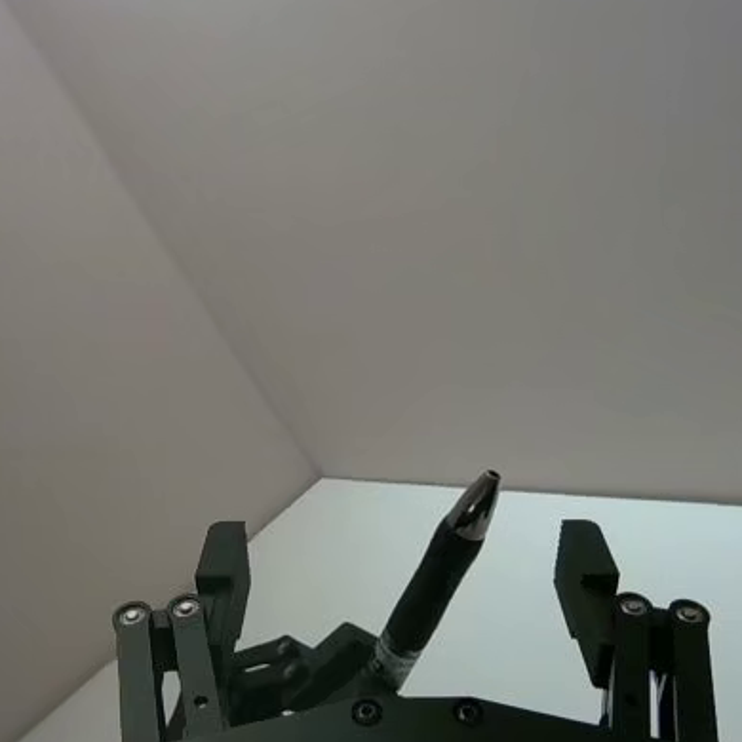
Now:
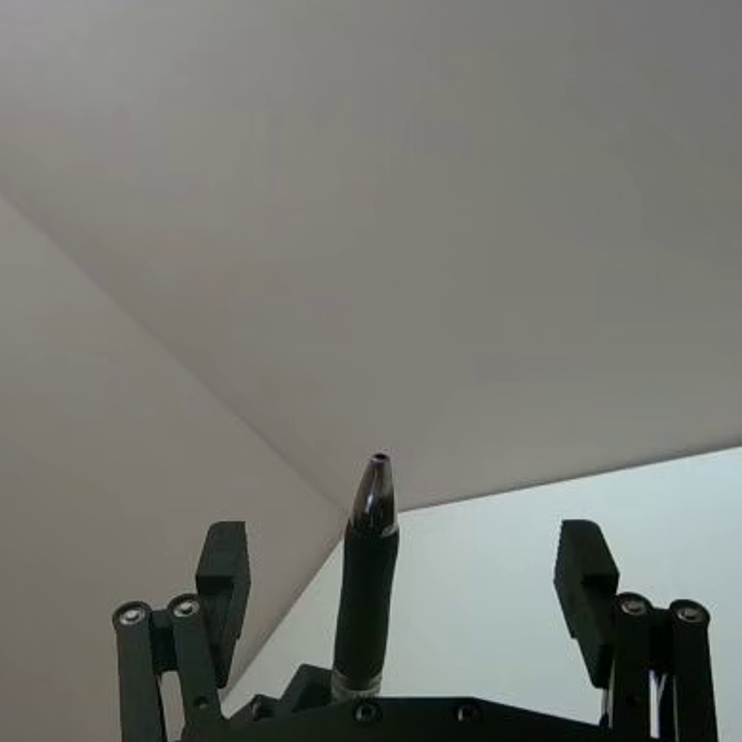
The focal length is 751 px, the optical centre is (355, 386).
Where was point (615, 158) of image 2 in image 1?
[687, 214]
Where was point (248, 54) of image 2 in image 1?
[359, 14]
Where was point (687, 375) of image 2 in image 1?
[690, 427]
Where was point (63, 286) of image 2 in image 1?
[102, 181]
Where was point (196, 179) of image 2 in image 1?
[269, 117]
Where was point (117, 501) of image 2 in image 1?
[108, 403]
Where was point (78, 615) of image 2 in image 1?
[48, 503]
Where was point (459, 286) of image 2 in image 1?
[499, 288]
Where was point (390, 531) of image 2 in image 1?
[480, 536]
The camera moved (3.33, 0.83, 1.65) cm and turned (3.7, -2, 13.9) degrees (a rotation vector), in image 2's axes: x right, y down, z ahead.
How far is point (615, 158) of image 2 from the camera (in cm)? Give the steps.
Same point in image 1: (687, 214)
Lens distortion: small
Without the rotation = (687, 214) rotated by (-3.7, 2, -13.9) degrees = (667, 184)
Disparity in x = 667 - 615 = 52 px
Pixels from centre = 667 - 355 = 312 px
Depth = (focal length × move right - pixels from centre × move ahead) / disparity = (751 × 3.33 - 312 × 1.65) / 52 = (2500.83 - 514.8) / 52 = 1986.03 / 52 = 38.2 cm
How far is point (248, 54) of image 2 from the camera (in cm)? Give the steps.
Same point in image 1: (359, 14)
Lens distortion: small
Without the rotation = (359, 14) rotated by (-3.7, 2, -13.9) degrees = (303, 79)
Disparity in x = 303 - 248 = 55 px
Pixels from centre = 303 - 355 = -52 px
Depth = (focal length × move right - pixels from centre × move ahead) / disparity = (751 × 3.33 - (-52) × 1.65) / 55 = (2500.83 - (-85.8)) / 55 = 2586.63 / 55 = 47.0 cm
